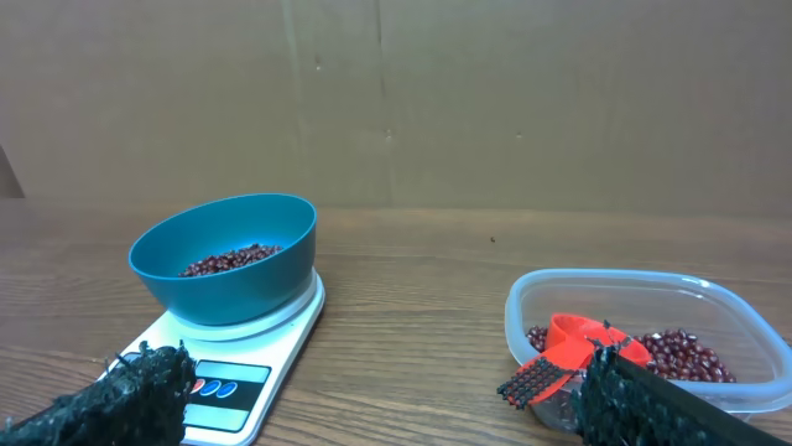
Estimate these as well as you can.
The real width of the bowl at (223, 259) is roughly 0.141 metres.
